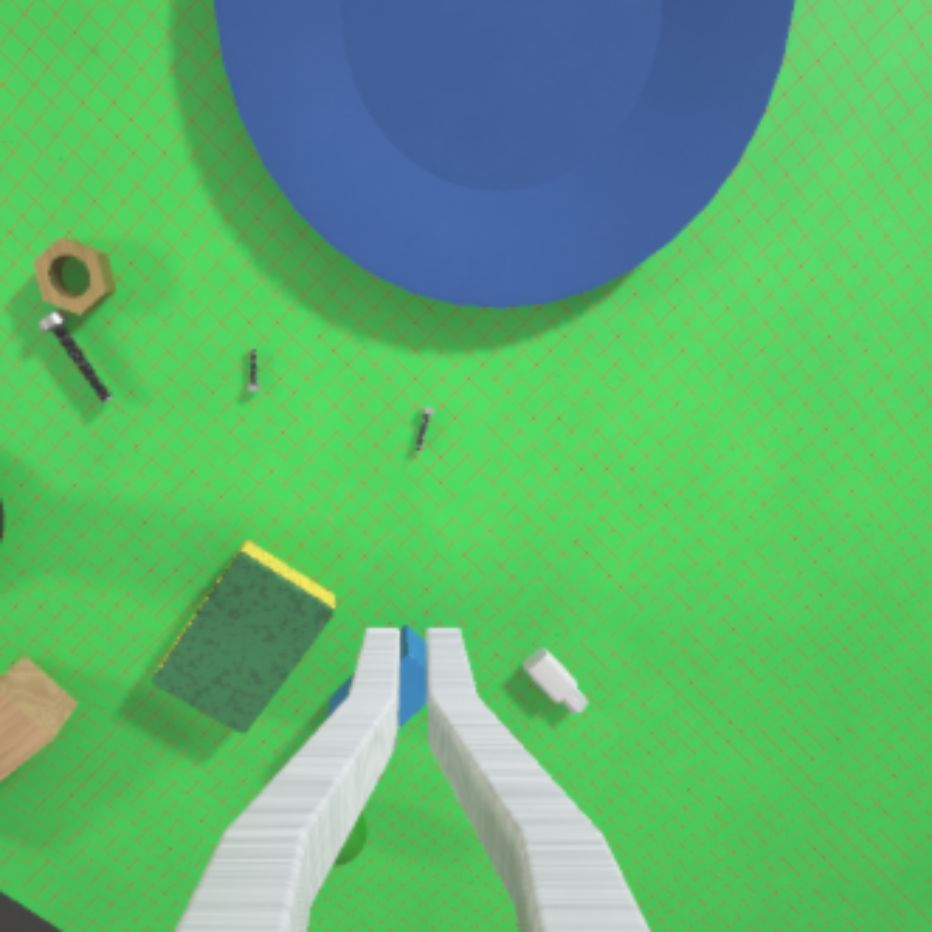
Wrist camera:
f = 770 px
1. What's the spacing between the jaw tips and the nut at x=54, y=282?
318 mm
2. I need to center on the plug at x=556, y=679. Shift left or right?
right
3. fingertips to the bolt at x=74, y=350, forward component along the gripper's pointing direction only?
250 mm
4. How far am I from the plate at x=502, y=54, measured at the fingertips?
327 mm
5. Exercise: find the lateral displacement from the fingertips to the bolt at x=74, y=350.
left by 177 mm
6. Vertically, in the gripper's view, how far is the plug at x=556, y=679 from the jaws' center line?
down by 161 mm
